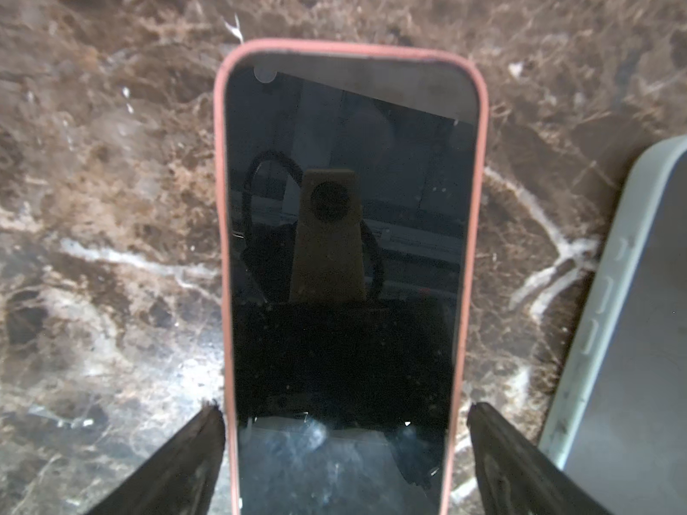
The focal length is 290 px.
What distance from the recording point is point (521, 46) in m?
0.085

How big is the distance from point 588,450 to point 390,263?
95 mm

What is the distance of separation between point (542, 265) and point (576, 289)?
15 mm

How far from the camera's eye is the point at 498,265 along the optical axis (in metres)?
0.097

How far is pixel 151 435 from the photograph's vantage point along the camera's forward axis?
0.104 m

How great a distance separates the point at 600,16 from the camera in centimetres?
8.4

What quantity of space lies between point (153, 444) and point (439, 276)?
11.5cm

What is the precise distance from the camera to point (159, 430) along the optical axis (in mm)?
104

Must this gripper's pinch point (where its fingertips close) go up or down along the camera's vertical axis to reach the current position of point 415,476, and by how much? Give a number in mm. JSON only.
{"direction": "down", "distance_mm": 21}

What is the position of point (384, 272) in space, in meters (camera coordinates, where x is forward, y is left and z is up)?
(0.092, -0.013, -0.004)

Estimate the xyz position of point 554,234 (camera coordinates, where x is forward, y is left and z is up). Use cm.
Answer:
(9.6, -7.1, 0.7)

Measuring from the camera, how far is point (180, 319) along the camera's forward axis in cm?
9.6

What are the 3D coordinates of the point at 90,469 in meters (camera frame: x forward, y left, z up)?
(0.105, 0.092, -0.072)

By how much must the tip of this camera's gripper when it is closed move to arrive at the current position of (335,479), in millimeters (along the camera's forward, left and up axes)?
(4, 4, -21)

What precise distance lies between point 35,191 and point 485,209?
0.457ft

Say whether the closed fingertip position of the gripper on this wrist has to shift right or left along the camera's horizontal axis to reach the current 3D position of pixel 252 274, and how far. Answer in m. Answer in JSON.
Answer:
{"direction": "left", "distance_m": 0.030}

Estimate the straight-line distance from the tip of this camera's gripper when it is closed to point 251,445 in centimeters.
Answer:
3.3

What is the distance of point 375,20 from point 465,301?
0.085 m

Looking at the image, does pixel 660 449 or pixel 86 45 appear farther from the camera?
pixel 660 449

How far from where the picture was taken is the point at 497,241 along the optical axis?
9.6 centimetres

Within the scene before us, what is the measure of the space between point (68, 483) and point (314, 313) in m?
0.110

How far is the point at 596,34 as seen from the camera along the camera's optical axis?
0.085 m

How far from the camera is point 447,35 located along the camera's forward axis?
84 millimetres
